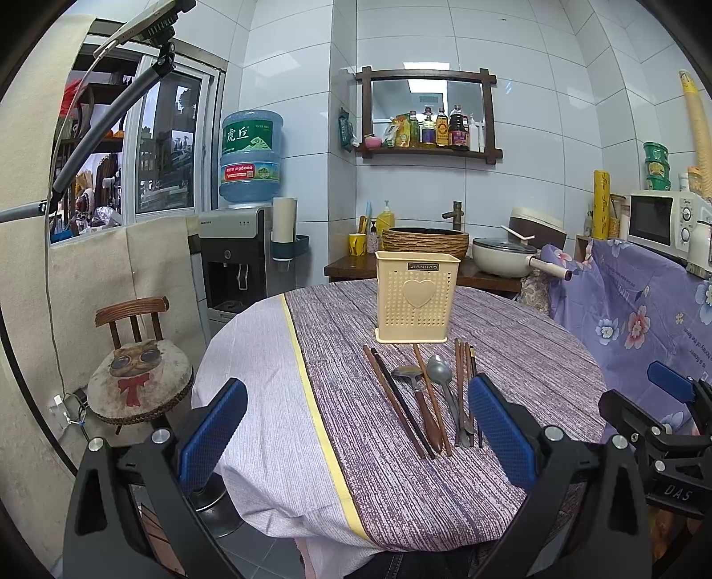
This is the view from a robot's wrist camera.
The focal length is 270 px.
Camera distance of the spot at (284, 214)?
A: 203.4 cm B: 92.6 cm
Answer: B
camera distance: the spot at (378, 345) less than the spot at (421, 229)?
A: Yes B: No
Answer: A
Which one is closer up, the spot at (558, 201) or the spot at (481, 358)?
A: the spot at (558, 201) B: the spot at (481, 358)
Answer: B
So how far away from us is the spot at (399, 358) in this picture?
A: 43.7 cm B: 19.9 cm
Answer: A
